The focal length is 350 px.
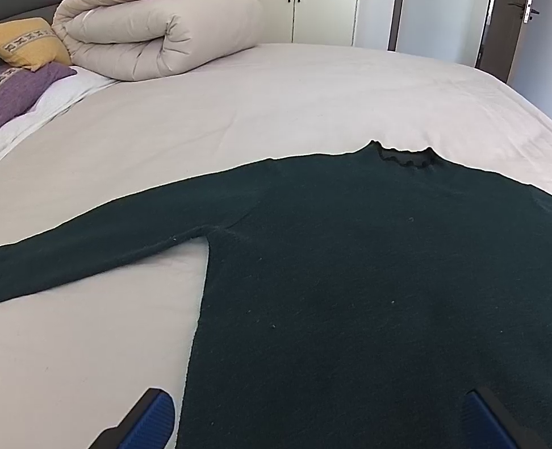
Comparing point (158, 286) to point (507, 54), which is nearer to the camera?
point (158, 286)

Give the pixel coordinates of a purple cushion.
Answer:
[4,91]

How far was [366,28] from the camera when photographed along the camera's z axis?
269.0cm

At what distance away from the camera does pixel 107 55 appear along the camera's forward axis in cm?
120.5

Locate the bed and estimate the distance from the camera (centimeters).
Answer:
[316,82], 88.8 centimeters

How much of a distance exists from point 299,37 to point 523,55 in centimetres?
187.4

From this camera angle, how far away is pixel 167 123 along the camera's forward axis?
682 millimetres

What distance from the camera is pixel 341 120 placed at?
0.653 m

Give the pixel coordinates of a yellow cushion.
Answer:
[24,41]

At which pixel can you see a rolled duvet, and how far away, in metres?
(157, 31), 1.077 metres

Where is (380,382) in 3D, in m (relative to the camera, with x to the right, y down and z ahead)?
(0.073, 0.111, 0.221)

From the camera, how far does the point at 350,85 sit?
874 mm

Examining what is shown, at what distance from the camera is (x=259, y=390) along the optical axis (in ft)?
0.730

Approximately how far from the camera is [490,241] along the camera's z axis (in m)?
0.336

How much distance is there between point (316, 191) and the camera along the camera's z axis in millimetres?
416

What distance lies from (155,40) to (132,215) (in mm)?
1032

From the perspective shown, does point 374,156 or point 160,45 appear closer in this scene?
point 374,156

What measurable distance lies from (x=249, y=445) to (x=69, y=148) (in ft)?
2.375

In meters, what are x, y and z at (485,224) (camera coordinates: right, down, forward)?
(0.243, -0.008, 0.359)

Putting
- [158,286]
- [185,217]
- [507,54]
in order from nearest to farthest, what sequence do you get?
[158,286], [185,217], [507,54]

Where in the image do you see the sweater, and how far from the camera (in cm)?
(373, 304), 28.1 cm

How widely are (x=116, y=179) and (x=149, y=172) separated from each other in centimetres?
5.5
